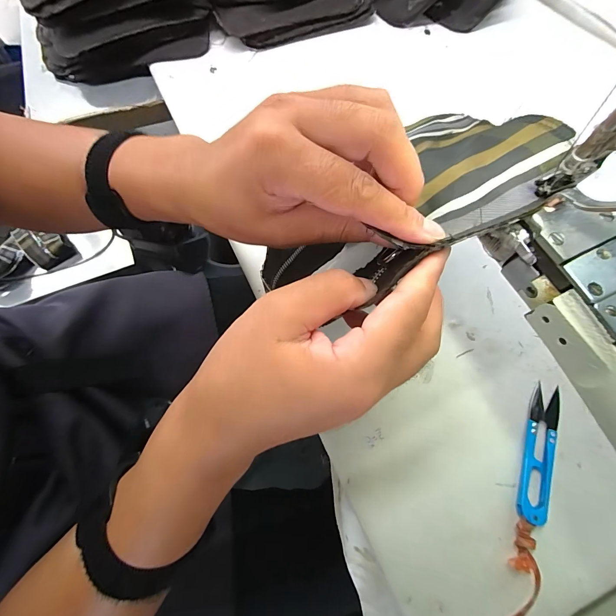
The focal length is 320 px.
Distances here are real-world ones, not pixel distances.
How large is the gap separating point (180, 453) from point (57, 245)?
2.212 feet

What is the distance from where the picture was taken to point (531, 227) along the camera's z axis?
163mm

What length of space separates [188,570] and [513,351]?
35.7 centimetres

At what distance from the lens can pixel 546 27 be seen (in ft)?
1.597

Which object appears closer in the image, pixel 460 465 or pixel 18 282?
pixel 460 465

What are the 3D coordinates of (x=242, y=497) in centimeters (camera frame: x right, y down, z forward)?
(-8.5, 24.5, 41.5)

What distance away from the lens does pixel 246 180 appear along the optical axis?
15.2cm

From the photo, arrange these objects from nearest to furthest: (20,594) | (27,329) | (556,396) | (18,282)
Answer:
1. (20,594)
2. (556,396)
3. (27,329)
4. (18,282)

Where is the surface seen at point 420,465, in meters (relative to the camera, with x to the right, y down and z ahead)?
(0.083, 0.117, 0.238)

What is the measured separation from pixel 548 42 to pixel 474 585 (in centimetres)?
70.3

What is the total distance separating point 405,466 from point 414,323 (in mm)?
147

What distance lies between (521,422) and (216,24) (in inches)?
23.14

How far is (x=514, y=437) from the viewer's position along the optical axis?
24.7 cm

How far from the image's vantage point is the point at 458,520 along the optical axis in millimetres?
226

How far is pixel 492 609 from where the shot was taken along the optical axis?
20.6cm

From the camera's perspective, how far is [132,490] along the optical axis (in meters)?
0.155

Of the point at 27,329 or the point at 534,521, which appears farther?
the point at 27,329

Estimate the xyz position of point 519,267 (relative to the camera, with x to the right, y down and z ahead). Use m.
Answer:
(0.114, -0.022, 0.173)

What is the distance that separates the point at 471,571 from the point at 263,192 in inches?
10.76

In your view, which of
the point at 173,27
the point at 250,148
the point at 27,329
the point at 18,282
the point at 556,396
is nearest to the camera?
the point at 250,148

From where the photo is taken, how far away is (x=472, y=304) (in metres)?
0.290

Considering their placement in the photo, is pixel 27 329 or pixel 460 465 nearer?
pixel 460 465

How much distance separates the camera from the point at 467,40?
46.4 centimetres
